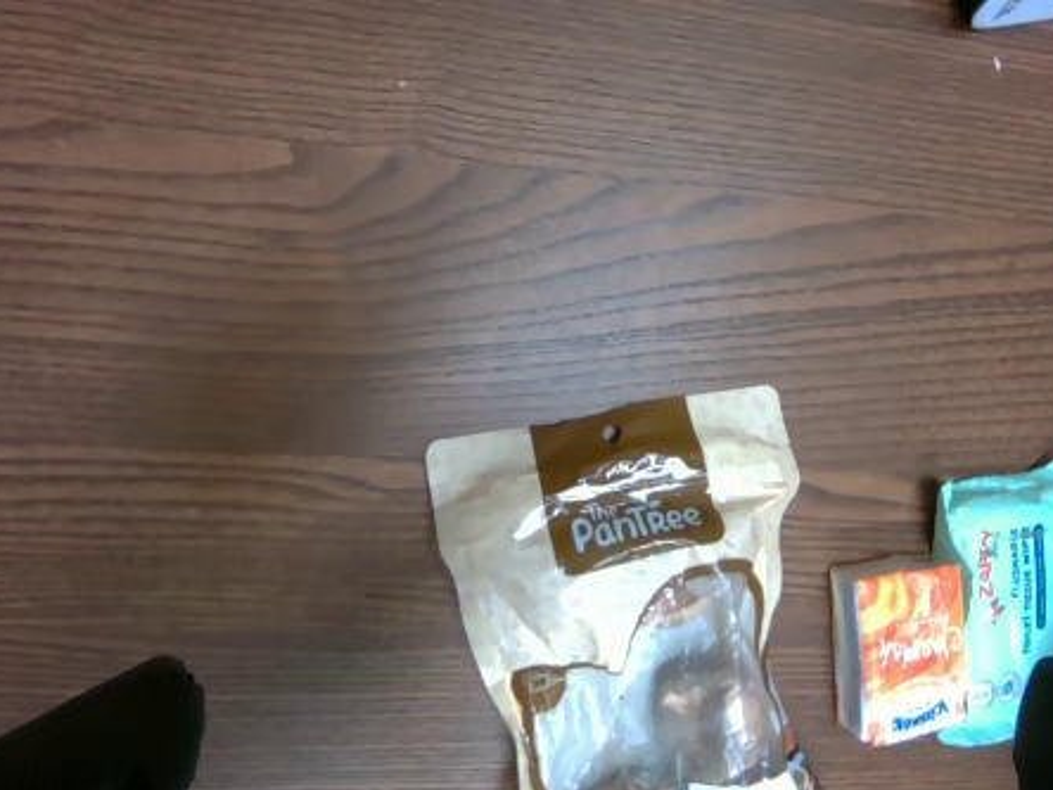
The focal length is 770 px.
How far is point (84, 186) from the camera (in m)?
0.286
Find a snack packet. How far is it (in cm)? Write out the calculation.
Position in the image: (605, 511)
Edges: (475, 659), (769, 622)
Span in the image = √((769 − 475)² + (659 − 622)²) = 296 px
Real span ≈ 12.7 cm
Distance = focal length × real span ÷ span in the image = 770 × 12.7 ÷ 296 = 33.0 cm
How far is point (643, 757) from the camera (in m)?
0.323
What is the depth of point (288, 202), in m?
0.300
